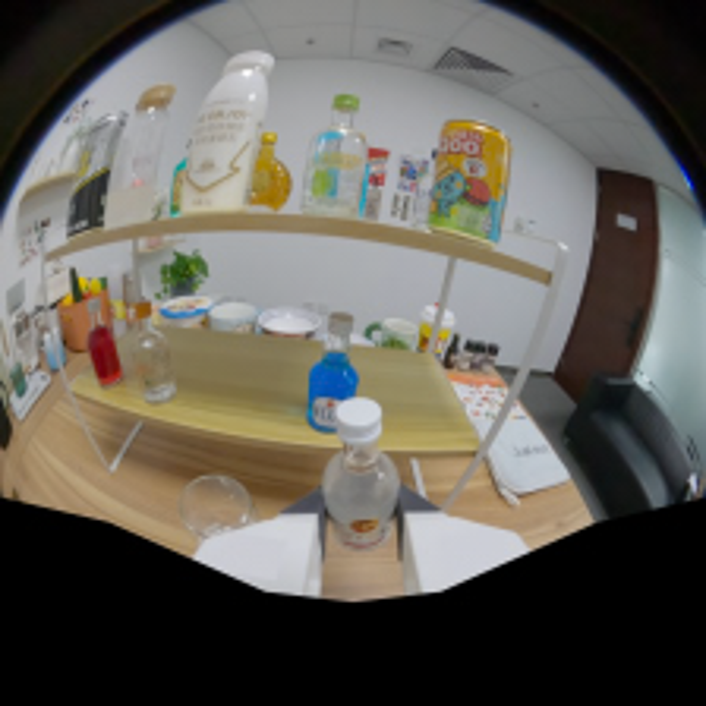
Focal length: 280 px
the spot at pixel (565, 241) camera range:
1.80 m
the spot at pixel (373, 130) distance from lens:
1.43 m
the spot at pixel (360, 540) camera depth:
0.11 m
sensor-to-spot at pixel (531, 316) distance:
2.15 m
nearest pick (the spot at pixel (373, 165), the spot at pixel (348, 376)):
the spot at pixel (348, 376)
